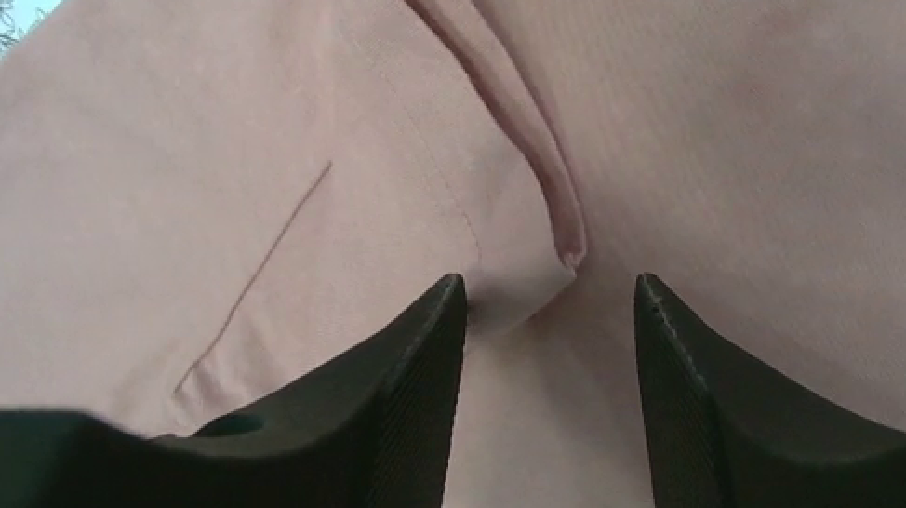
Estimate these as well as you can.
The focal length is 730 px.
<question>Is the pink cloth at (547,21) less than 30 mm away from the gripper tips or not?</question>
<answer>No</answer>
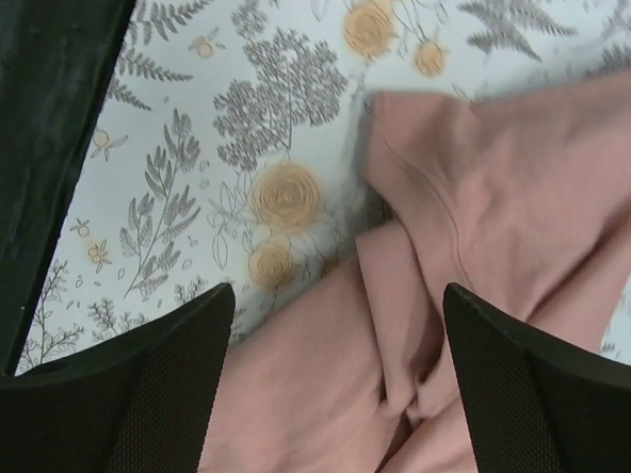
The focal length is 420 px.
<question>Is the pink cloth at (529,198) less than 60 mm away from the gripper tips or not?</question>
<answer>No</answer>
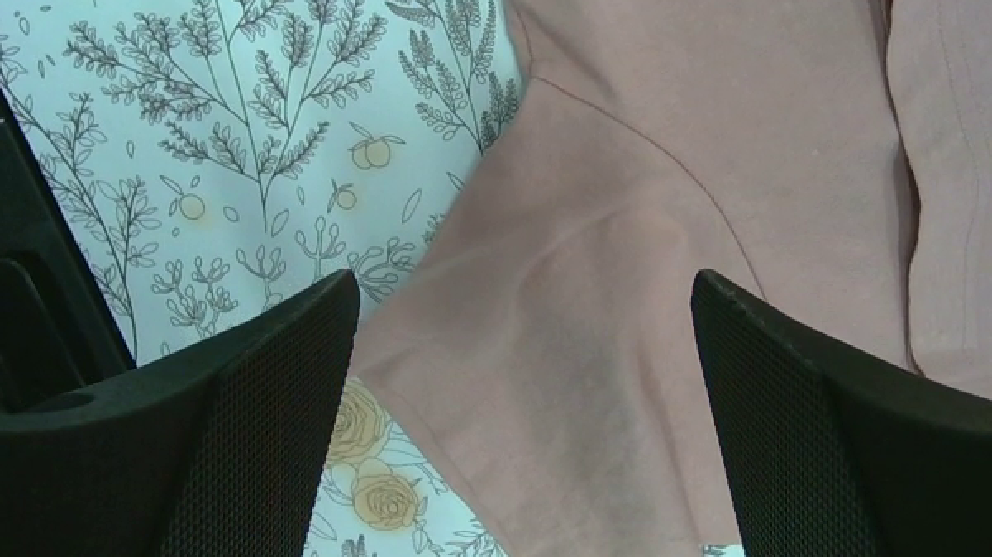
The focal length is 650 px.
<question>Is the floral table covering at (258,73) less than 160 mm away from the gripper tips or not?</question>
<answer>Yes</answer>
